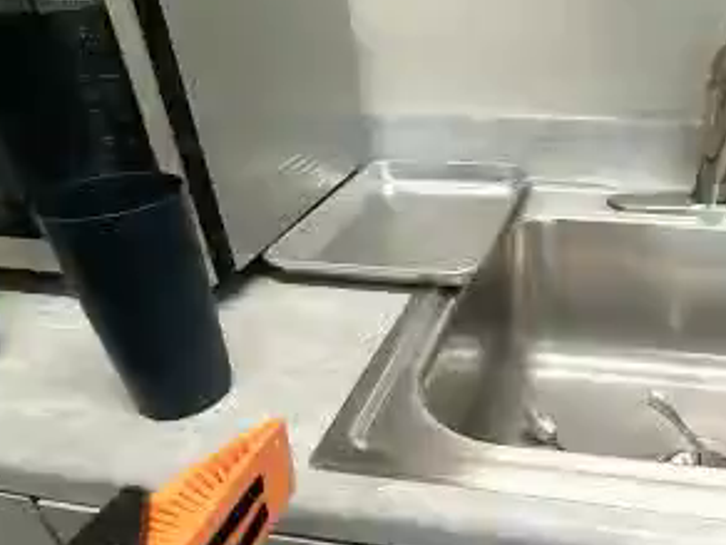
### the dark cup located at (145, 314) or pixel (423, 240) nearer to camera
the dark cup located at (145, 314)

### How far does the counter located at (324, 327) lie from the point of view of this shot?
567mm

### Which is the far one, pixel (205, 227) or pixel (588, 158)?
pixel (588, 158)

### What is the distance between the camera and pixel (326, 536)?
399mm

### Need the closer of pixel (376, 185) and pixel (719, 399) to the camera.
pixel (719, 399)

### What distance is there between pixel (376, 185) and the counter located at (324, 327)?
350mm

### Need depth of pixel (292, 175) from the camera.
704mm

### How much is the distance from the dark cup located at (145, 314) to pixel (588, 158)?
604mm

